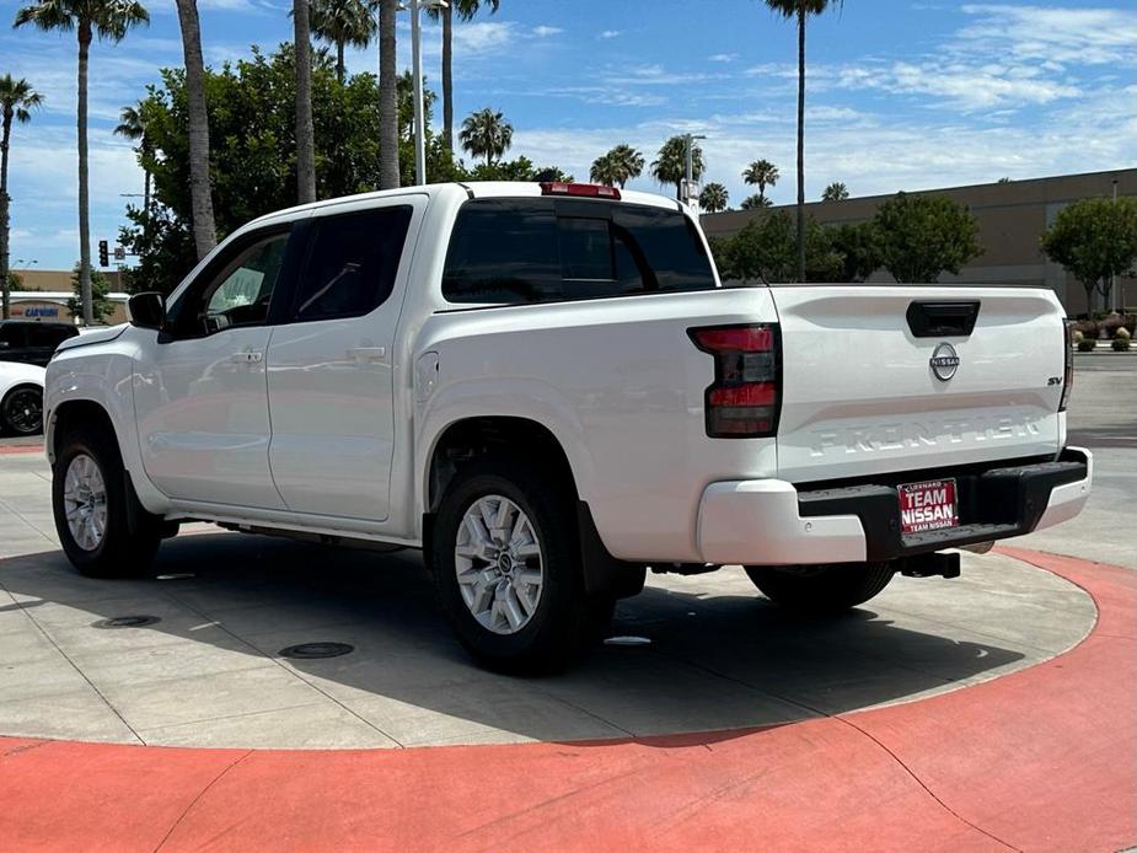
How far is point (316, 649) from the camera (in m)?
6.25
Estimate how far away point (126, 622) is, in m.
6.90
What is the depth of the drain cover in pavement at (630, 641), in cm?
643.8
